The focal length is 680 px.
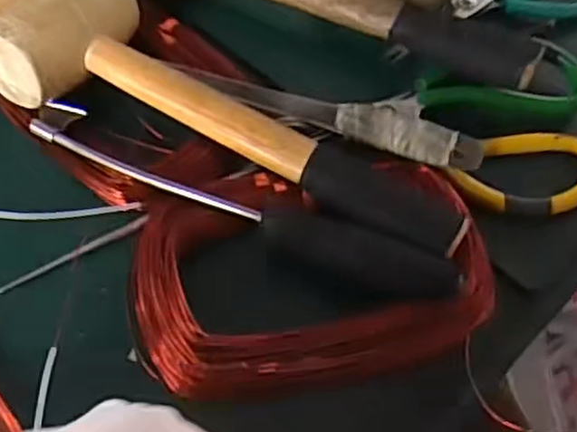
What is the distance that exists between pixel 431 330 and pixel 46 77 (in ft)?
0.819

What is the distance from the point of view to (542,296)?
1.214 feet

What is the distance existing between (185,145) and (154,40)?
0.253 feet

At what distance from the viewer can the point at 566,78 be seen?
1.373 feet

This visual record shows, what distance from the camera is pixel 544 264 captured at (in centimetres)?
37.3

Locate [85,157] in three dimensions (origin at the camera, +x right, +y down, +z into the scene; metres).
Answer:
(-0.115, -0.033, 0.383)

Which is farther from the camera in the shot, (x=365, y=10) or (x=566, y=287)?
(x=365, y=10)

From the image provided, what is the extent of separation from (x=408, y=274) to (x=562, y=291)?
0.293 feet

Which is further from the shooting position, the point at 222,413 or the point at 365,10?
the point at 365,10

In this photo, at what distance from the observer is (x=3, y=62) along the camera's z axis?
14.88 inches

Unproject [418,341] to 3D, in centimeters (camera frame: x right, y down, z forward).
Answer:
(6.4, 6.3, 34.1)

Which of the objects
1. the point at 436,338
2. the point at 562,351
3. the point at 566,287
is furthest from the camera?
the point at 562,351

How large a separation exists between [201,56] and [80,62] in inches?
3.02

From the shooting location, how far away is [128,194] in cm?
38.1

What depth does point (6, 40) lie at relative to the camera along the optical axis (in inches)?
14.38

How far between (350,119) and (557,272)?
138 millimetres

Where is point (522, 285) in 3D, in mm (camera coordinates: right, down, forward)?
(124, 37, 371)

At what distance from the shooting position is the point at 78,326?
349 millimetres

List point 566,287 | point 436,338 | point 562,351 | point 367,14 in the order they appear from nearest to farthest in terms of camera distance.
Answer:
point 436,338 < point 566,287 < point 367,14 < point 562,351

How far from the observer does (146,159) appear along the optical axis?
1.267 ft

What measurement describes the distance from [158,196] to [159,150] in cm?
3.8

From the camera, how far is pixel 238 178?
38.8cm

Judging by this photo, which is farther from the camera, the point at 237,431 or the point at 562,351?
the point at 562,351
